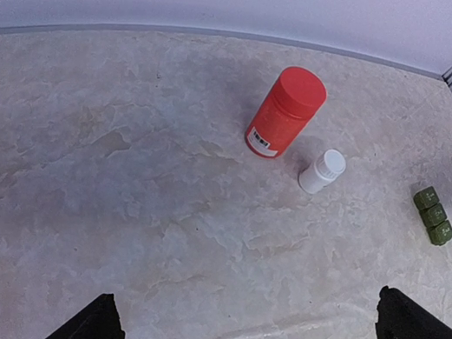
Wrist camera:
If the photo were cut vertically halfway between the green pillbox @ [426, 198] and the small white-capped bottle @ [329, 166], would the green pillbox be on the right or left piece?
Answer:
right
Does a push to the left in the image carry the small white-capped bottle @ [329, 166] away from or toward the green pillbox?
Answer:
away from
